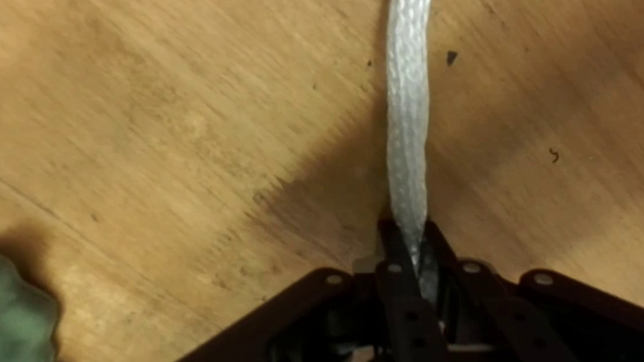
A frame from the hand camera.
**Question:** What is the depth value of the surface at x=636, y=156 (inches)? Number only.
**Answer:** 6.3

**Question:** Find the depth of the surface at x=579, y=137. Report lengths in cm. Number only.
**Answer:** 15.7

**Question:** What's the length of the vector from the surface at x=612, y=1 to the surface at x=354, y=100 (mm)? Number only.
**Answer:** 91

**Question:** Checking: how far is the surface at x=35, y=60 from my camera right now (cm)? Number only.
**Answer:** 14.6

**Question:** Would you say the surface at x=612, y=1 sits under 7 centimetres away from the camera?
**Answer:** No.

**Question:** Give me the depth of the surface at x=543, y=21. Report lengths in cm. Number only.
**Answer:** 14.4

